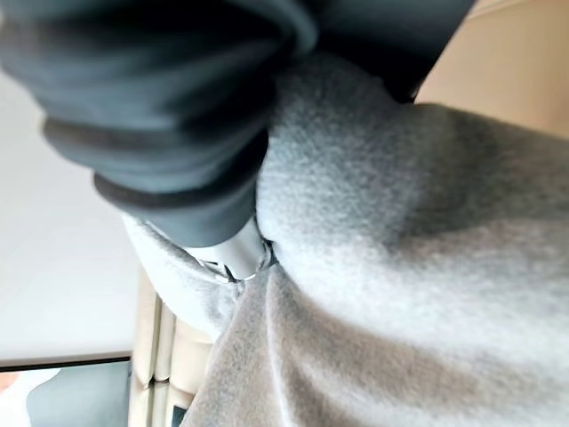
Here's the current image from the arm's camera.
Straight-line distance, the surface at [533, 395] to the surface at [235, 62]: 3.9 inches.
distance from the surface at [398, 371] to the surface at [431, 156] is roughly 2.2 inches
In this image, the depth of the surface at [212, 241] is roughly 3.2 inches.
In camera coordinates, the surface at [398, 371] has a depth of 2.9 inches.
